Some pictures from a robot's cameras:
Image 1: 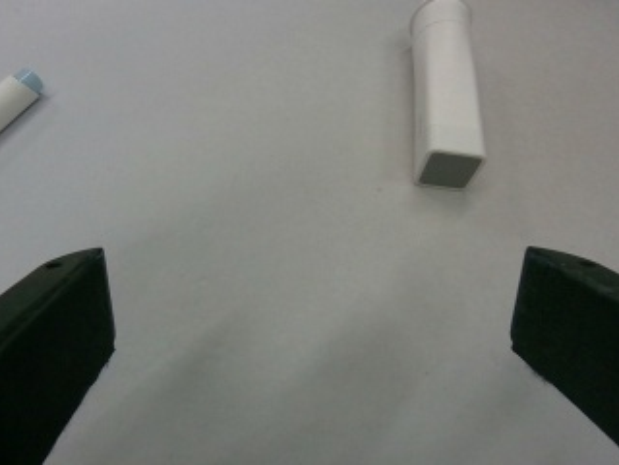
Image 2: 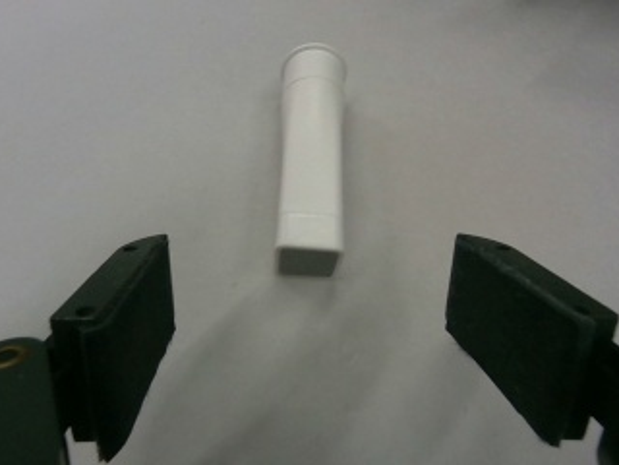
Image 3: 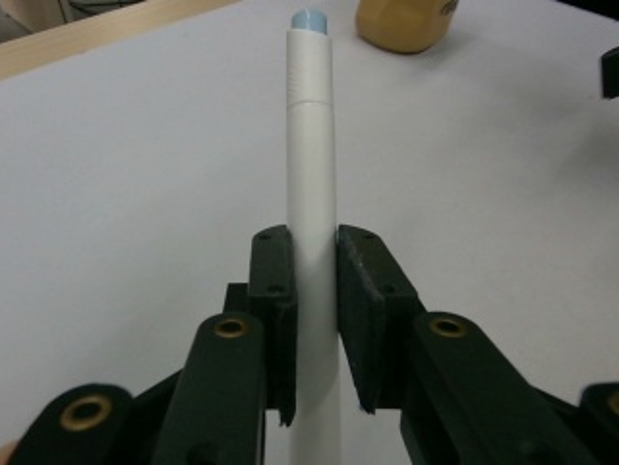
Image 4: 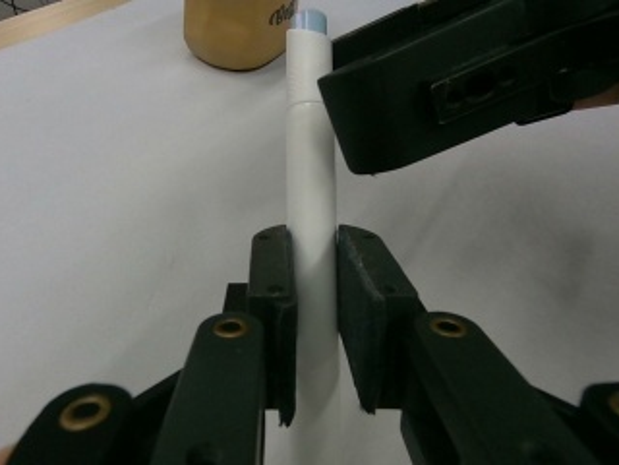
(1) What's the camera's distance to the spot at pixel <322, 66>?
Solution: 9.8 cm.
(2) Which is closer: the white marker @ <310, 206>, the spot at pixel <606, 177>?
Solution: The white marker @ <310, 206>.
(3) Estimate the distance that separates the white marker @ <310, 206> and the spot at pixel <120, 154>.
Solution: 17.3 cm.
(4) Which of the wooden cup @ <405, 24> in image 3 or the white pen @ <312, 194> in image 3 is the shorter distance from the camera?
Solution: The white pen.
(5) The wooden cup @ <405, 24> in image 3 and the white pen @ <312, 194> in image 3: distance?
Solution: 27.6 cm.
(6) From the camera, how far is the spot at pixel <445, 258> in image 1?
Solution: 14.4 cm.
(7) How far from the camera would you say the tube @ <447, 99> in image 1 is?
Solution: 15.6 cm.
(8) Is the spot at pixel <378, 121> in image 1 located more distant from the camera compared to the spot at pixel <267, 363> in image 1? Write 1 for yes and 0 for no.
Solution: 1
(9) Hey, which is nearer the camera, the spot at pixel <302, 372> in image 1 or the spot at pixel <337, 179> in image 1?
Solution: The spot at pixel <302, 372> in image 1.
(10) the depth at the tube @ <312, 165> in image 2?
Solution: 13.5 cm.
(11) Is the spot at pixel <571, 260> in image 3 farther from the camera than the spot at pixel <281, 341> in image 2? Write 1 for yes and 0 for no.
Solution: 1
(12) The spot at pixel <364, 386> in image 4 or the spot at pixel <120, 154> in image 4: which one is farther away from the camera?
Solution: The spot at pixel <120, 154> in image 4.
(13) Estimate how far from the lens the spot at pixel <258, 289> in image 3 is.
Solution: 7.2 cm.
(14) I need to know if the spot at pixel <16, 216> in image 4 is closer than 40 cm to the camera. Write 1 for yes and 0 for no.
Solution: 1
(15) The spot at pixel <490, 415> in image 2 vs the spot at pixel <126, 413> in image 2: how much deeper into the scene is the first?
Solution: 4.9 cm.
